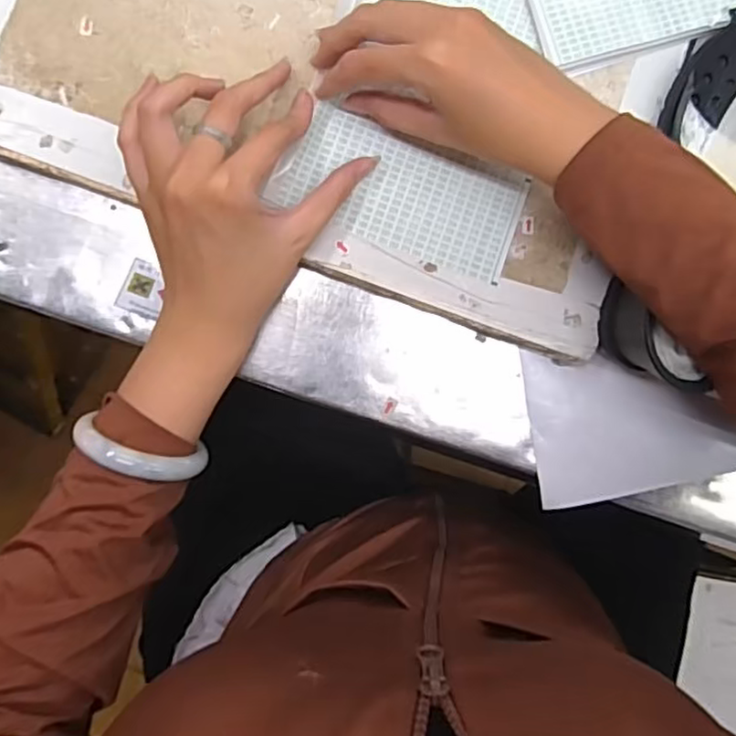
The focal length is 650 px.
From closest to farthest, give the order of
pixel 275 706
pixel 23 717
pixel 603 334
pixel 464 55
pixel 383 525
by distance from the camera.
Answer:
pixel 275 706
pixel 464 55
pixel 23 717
pixel 603 334
pixel 383 525

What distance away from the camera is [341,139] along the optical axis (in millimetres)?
372

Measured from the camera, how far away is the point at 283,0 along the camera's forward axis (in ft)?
1.186

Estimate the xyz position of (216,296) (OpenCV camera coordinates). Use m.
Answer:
(-0.079, -0.042, 0.343)

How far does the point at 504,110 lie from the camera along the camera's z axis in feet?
0.966

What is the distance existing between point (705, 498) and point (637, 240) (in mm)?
222

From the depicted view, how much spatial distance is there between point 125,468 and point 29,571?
65 millimetres

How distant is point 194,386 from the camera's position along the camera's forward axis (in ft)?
1.191

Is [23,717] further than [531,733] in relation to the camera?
Yes

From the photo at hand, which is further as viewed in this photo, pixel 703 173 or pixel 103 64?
pixel 103 64

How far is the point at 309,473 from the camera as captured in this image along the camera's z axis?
0.523m

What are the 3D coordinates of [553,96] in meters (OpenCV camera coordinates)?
(0.093, -0.137, 0.300)

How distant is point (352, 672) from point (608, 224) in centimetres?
22.1

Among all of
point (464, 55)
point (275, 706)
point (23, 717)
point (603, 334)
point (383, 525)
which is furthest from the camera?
point (383, 525)

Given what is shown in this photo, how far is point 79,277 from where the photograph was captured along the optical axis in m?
0.392

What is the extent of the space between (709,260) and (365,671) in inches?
8.88

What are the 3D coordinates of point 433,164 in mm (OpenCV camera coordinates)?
(40, -127, 378)

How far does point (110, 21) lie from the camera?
354mm

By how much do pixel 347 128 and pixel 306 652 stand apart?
0.887ft

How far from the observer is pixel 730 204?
0.956 ft

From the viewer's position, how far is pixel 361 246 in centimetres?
37.7

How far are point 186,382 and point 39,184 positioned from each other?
0.155m

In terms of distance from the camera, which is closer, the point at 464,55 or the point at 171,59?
the point at 464,55
